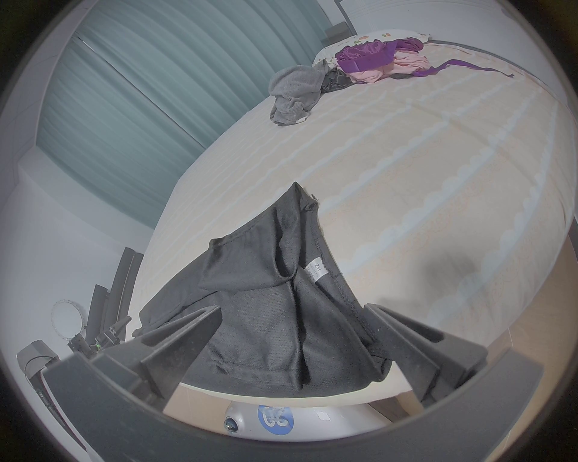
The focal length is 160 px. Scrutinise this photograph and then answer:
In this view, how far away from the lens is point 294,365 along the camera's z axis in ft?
0.33

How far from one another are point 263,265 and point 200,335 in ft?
0.34

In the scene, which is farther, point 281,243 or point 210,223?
point 210,223

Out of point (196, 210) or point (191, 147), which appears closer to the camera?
point (196, 210)

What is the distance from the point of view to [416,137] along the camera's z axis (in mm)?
148

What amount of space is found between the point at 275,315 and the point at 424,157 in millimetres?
234

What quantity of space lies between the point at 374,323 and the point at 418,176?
0.15 m

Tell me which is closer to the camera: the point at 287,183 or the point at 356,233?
the point at 356,233

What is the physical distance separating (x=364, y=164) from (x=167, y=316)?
1.397 feet

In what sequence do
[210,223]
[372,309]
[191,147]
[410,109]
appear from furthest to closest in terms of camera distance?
[191,147] → [210,223] → [410,109] → [372,309]

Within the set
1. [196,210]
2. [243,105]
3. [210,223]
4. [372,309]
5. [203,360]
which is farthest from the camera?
[243,105]

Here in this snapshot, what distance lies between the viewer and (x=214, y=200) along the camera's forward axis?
15.00 inches

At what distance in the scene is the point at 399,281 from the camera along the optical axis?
10.5 centimetres

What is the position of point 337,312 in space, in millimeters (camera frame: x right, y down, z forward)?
(37, 61, 107)

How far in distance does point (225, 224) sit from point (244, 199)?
0.06 meters

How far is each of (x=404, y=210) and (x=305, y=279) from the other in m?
0.12

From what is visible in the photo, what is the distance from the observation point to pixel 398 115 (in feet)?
0.59

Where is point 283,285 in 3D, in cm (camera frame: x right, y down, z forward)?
(-0.5, 5.2, 14.6)

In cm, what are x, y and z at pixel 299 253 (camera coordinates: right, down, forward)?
(1.1, 2.2, 15.5)

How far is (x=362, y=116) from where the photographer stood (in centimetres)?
22.4

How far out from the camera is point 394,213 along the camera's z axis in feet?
0.43

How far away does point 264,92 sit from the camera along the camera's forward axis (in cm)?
110.3

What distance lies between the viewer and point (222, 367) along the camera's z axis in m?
0.13
